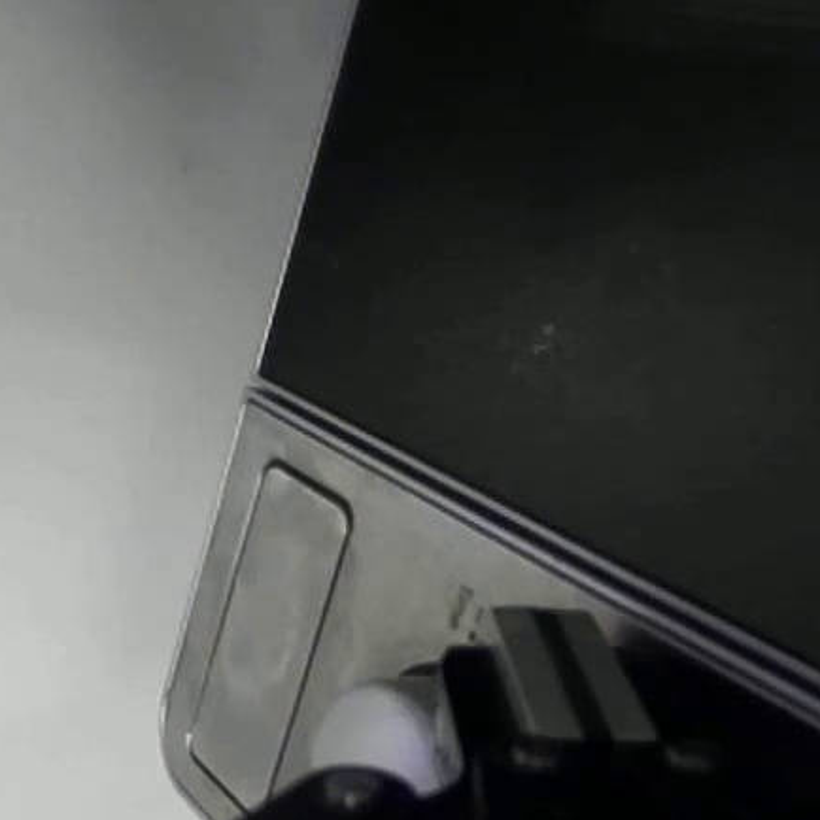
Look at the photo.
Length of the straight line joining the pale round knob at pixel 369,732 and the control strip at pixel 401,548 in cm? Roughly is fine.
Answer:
3
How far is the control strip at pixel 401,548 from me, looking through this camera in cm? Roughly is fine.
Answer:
20
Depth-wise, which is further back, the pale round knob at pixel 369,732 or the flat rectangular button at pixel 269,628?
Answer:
flat rectangular button
